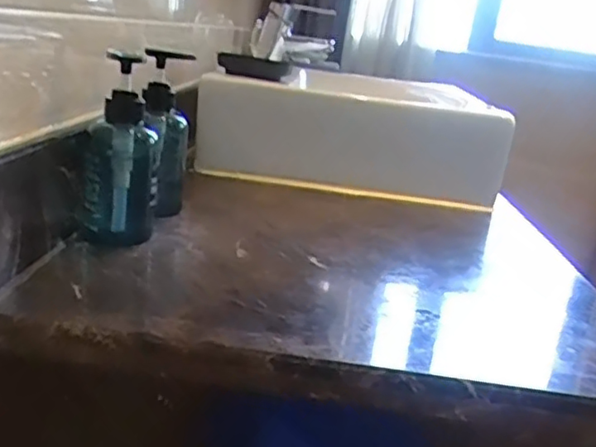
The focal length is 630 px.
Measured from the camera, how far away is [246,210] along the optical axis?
2.433ft

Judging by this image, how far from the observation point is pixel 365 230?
716 millimetres

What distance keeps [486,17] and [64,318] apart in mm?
1999

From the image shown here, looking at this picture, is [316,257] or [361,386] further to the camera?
[316,257]

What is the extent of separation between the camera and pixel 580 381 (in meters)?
0.44

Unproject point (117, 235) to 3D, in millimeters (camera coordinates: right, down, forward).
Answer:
(-171, 11, 596)

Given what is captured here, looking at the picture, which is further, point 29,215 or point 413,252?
point 413,252

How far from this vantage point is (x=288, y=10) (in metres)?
1.06

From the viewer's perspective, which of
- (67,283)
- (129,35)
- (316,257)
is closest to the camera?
(67,283)

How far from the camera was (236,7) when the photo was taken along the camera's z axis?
5.195ft

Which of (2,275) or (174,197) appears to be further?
(174,197)

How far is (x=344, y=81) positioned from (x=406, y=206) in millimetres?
562

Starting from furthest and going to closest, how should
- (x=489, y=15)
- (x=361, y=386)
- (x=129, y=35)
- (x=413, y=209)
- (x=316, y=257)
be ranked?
(x=489, y=15)
(x=129, y=35)
(x=413, y=209)
(x=316, y=257)
(x=361, y=386)

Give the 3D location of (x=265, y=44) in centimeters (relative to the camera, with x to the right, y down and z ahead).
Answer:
(-5.5, -30.1, 105.7)

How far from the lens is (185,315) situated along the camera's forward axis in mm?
455

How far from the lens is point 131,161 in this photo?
1.909 ft

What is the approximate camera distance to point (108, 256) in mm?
554

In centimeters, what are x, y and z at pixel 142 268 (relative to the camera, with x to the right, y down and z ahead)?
(-13.2, 3.8, 53.5)

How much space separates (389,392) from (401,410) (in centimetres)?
1.8

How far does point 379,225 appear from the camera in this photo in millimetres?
738

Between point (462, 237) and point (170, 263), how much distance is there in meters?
0.35

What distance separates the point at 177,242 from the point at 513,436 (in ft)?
1.12

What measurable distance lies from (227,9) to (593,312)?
1253 millimetres
